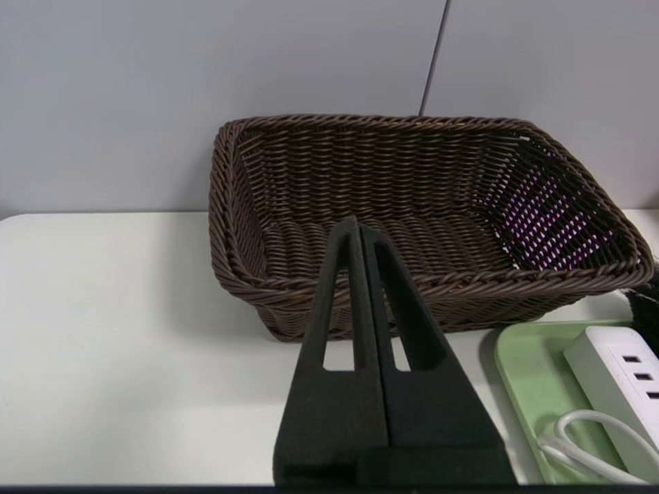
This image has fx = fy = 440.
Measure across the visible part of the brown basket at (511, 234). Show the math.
Actual size ≈ 29.7 cm
Edges: (210, 232), (618, 209)
Size in pixels = sqrt((618 - 210)^2 + (232 - 209)^2) = 409 px
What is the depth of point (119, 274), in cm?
38.4
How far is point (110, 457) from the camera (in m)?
0.274
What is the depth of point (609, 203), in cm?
33.2
